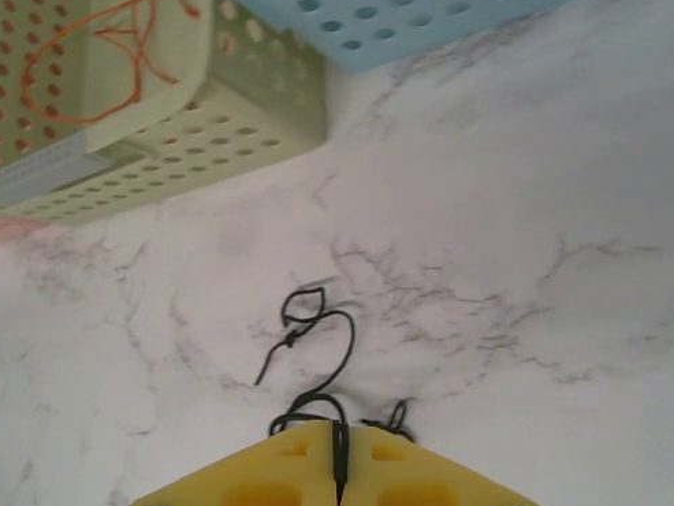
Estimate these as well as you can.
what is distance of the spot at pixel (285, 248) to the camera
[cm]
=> 24.7 centimeters
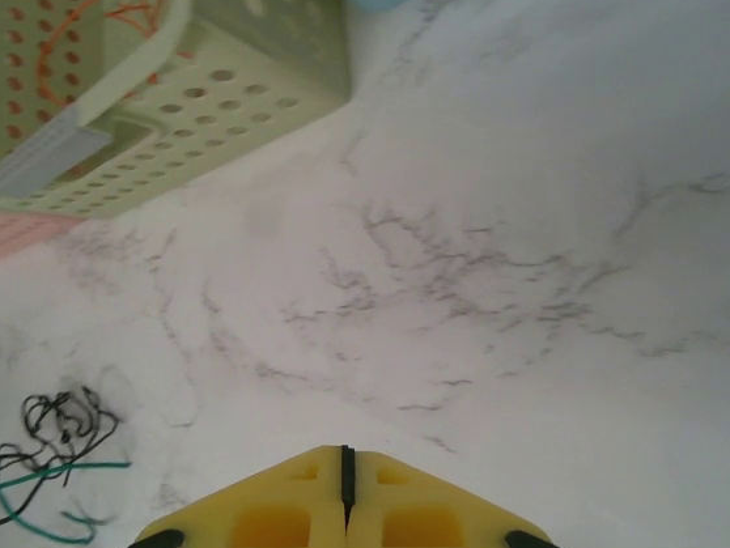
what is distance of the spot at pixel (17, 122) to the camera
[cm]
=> 28.2 centimeters
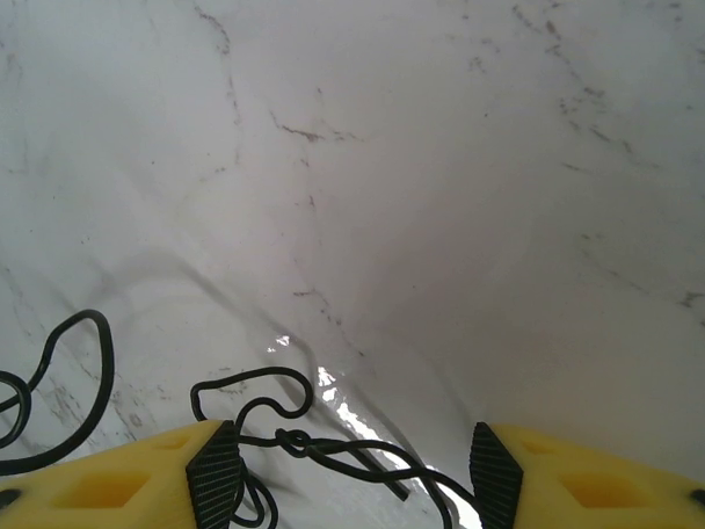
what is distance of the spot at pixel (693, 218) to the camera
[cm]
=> 7.8 centimeters
